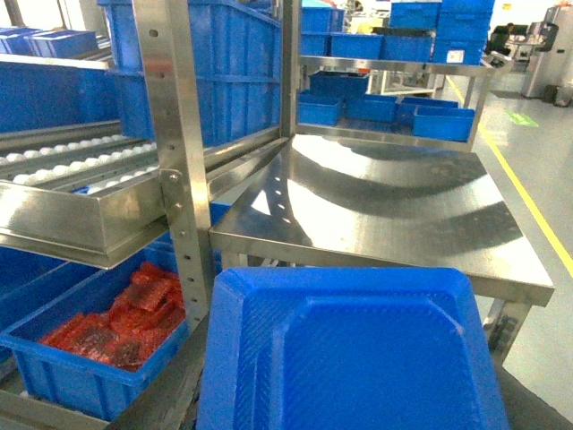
<question>dist the surface at (378, 234) to the surface at (291, 290)? Give it in centimeters. Digits only.</question>
<answer>58.9</answer>
<question>Ranking the surface at (294, 133) and the surface at (159, 133) by distance from the camera, which comes out farther?</question>
<answer>surface at (294, 133)</answer>
<question>camera to the surface at (41, 152) distance pls
Give it in centimeters. Digits only.</question>
<answer>77.4</answer>
<question>Is the surface at (291, 290) nearer the camera than the surface at (378, 234) is?</question>
<answer>Yes.</answer>
<question>Compare the surface at (137, 116) with the surface at (274, 309): which one is closer to the camera?</question>
<answer>surface at (274, 309)</answer>
<question>What's the distance between the surface at (159, 133) and the surface at (137, 116)? Give it in centimeters. Digits only.</question>
<answer>51.0</answer>
